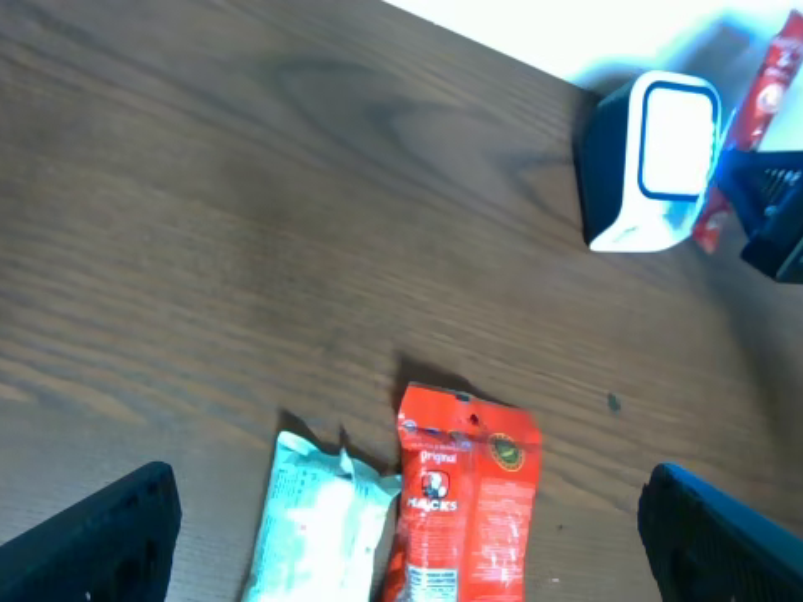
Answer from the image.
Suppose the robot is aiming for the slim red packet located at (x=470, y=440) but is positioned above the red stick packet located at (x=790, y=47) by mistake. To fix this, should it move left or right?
left
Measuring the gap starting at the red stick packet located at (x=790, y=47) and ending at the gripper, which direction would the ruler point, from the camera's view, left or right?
left
